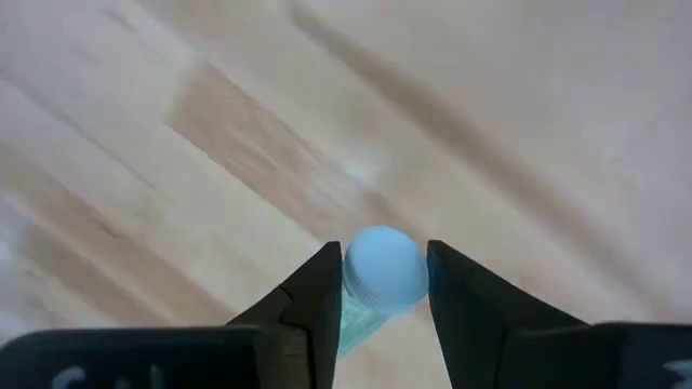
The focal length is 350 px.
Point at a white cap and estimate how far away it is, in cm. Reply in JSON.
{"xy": [385, 269], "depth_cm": 9.5}
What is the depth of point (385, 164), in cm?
18.2
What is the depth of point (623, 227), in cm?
16.9
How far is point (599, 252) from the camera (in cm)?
17.5
